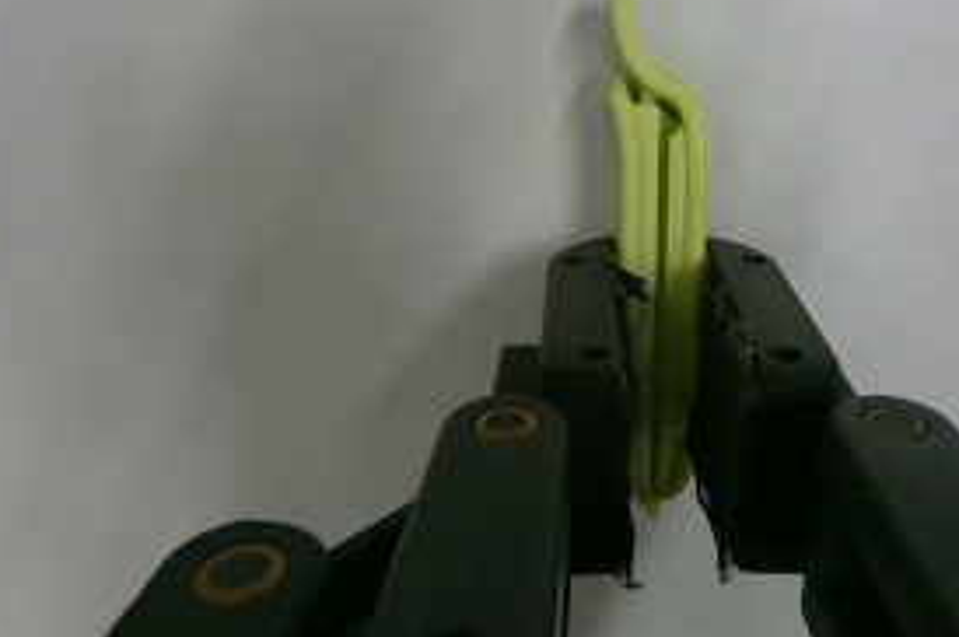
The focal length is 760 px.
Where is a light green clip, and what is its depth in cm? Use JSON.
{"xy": [652, 103], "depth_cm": 8.3}
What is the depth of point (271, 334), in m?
0.108
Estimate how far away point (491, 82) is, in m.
0.101
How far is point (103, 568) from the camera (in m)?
0.115
